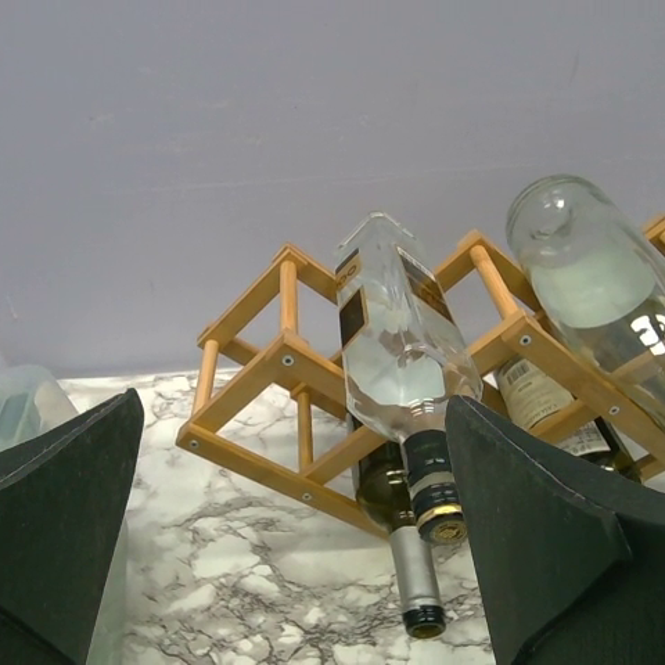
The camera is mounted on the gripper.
If a reach ended at the brown label at column 421, row 280 instead of the wine bottle at column 532, row 395, which way must the arm go to fix it, left or right?
Answer: right
To set a cup at the far right of the pair in the image, next to which object should it go, the brown label at column 421, row 280 or the wine bottle at column 532, row 395?
Answer: the wine bottle
